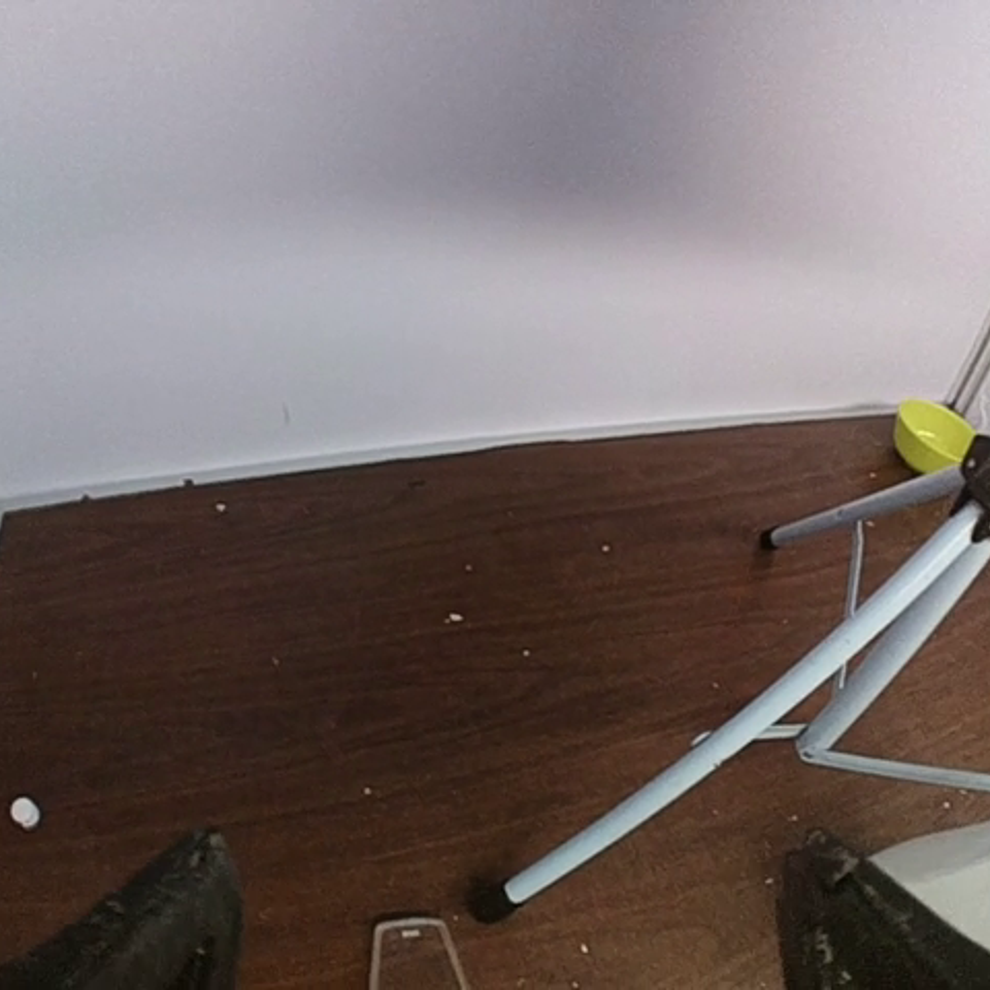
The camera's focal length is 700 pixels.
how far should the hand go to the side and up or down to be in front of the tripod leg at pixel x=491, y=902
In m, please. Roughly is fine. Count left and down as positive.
+0.01, +0.23
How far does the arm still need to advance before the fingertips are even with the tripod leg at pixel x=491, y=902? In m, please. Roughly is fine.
0.15
